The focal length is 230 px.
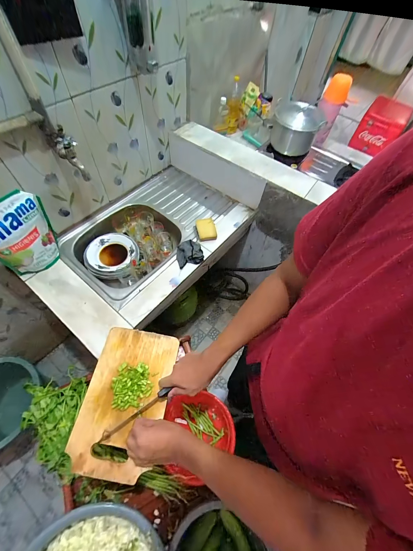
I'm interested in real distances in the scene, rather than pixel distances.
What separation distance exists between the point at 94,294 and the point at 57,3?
2.440 feet

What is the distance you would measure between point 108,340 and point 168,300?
0.283 meters

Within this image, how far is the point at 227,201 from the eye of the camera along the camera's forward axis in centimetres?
102.9

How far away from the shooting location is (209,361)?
466 millimetres

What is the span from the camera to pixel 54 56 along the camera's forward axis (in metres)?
0.583

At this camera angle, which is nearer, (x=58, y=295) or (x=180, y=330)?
(x=58, y=295)

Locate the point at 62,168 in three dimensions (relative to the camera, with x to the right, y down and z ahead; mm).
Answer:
(-476, -354, 766)

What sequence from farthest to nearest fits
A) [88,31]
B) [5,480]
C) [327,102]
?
[327,102]
[5,480]
[88,31]

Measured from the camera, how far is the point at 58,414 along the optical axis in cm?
61.6

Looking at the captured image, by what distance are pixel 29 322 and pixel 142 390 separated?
851mm

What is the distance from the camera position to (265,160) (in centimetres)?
93.6

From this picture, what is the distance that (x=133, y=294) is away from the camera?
77.4 cm

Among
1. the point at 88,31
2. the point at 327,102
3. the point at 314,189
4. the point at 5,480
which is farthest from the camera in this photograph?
the point at 327,102

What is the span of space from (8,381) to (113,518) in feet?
2.891

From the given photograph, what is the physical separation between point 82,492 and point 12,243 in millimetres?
696

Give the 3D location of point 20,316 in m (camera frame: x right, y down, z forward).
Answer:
(-0.807, 0.177, 1.008)

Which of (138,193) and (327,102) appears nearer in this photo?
(138,193)

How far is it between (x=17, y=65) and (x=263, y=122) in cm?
132.3

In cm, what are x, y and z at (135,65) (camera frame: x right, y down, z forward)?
(-22.3, -65.6, 72.4)

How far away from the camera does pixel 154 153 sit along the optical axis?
1040mm

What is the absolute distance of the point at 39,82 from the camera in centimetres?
59.3

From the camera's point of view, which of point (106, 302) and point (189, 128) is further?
point (189, 128)

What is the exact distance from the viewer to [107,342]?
579mm
